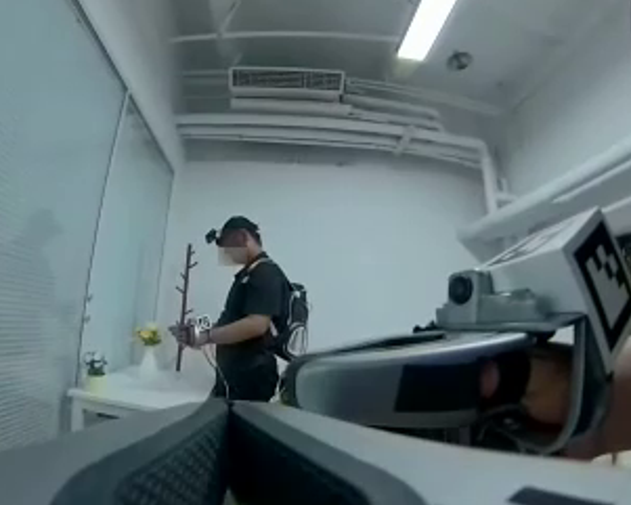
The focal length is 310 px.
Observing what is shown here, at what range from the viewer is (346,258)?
298.0 centimetres

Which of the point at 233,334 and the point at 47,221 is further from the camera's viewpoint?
the point at 233,334

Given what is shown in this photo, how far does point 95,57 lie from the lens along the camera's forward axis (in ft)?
3.663

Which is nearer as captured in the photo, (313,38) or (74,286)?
(74,286)

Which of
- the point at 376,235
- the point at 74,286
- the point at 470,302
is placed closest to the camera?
the point at 470,302

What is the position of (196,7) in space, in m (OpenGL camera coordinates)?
(-0.873, 2.072, -2.094)

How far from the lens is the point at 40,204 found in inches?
34.74

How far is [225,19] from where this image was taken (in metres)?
2.031

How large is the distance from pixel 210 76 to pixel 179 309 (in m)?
2.165

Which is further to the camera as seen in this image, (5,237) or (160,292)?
(160,292)

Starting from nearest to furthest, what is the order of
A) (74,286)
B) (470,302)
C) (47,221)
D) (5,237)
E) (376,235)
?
(470,302) < (5,237) < (47,221) < (74,286) < (376,235)

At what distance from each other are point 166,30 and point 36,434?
2.776m

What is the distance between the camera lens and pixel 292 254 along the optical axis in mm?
2873

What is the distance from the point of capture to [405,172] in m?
3.288

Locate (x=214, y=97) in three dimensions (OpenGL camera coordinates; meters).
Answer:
(-0.924, 1.542, -2.791)

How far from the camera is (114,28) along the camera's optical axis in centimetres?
123.0

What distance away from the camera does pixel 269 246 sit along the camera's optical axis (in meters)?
2.841

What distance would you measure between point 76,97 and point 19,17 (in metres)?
0.449

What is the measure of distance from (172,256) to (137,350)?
0.959 m

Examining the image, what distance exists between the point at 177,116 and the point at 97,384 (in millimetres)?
2260

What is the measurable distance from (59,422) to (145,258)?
129.8 cm

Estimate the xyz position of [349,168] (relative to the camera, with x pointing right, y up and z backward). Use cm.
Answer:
(35.0, 83.0, -316.7)

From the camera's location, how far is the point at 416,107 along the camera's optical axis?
287.0 cm
